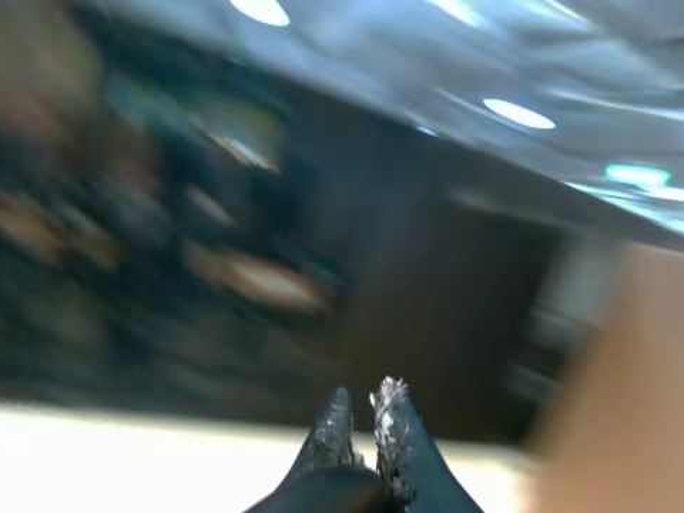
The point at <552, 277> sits 28.9 inches from the camera.
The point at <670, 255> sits 23.0 inches from the camera.
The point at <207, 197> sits 21.1 inches from the camera.
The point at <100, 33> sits 18.4 inches from the camera.
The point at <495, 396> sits 29.2 inches from the camera.
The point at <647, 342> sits 22.9 inches from the camera.
